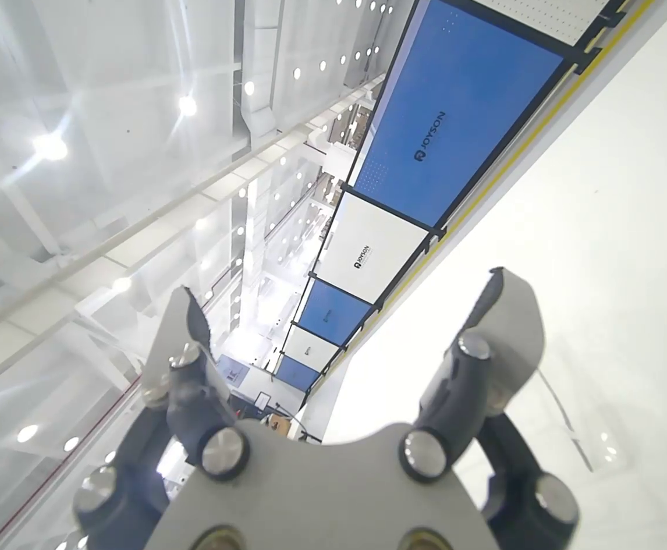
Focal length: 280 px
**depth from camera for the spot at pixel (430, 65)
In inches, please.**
71.6 inches

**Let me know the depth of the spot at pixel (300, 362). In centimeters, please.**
490.5 centimeters

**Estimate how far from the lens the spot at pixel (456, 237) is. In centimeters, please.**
219.7 centimeters

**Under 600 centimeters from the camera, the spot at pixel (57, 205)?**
yep

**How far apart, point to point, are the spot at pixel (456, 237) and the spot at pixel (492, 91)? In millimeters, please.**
1036 millimeters

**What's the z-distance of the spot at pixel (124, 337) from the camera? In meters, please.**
5.332 meters

